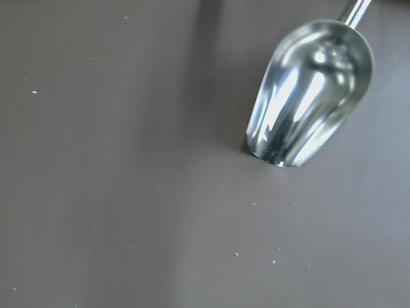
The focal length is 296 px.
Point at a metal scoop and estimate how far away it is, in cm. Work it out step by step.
Location: (310, 90)
Edge pixels: (270, 61), (361, 99)
Size in the image = √((361 − 270)² + (99 − 61)²) = 99 px
Physical size ≈ 10.1 cm
Distance = focal length × physical size ÷ size in the image = 296 × 10.1 ÷ 99 = 30.2 cm
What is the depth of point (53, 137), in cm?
31.7
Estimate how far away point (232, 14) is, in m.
0.33
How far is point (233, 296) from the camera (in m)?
0.31
